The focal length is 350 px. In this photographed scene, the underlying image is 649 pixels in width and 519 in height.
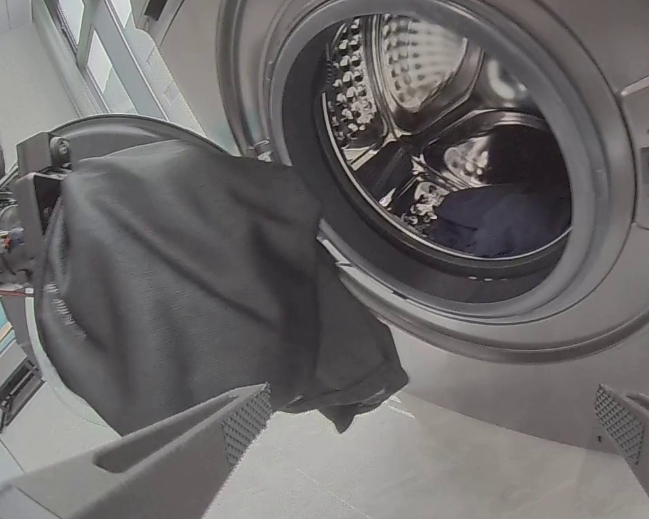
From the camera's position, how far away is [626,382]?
0.244 metres

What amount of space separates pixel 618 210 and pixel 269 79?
30.0 centimetres

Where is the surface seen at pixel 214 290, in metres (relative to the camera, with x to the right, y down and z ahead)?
(-0.059, 0.017, 0.192)

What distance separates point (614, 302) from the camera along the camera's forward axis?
0.207 m

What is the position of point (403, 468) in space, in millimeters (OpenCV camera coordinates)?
(117, 366, 557)

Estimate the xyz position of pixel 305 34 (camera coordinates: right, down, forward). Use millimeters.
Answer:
(-22, -166, 234)

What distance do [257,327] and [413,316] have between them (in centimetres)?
27.4

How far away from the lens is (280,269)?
0.211 metres

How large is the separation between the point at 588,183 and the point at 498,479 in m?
0.489

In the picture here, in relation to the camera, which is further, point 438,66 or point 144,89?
point 144,89

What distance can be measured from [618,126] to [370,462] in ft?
2.139

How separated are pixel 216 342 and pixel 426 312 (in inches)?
10.82

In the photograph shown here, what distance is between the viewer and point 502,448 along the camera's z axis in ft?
1.561

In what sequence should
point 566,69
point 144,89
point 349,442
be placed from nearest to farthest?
1. point 566,69
2. point 349,442
3. point 144,89

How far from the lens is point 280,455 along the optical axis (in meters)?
0.733

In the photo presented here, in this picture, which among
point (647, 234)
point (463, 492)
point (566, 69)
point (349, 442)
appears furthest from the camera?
point (349, 442)

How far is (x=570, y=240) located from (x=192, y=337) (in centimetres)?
24.0

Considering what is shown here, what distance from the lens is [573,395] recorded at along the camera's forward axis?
1.025 feet

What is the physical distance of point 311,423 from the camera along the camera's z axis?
29.74 inches

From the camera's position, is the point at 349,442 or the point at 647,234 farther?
the point at 349,442

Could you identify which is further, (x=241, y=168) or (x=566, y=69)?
(x=241, y=168)

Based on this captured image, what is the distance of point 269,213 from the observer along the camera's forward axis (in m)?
0.213

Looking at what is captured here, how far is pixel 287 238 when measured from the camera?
215mm
